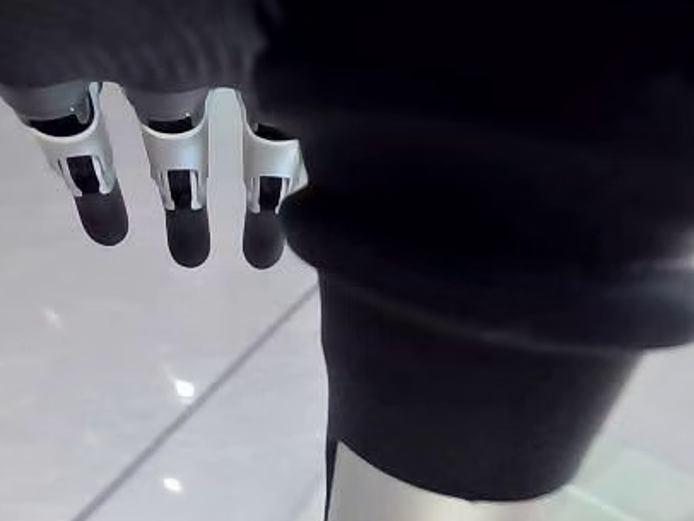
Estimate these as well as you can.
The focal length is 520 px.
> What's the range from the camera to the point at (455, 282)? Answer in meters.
0.050 meters
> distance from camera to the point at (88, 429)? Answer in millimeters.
569 millimeters
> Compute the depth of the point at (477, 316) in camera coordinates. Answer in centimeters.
5.1 centimeters
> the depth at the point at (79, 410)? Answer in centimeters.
58.7 centimeters
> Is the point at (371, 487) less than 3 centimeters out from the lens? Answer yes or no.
No
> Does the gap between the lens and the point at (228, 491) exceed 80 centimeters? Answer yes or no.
No
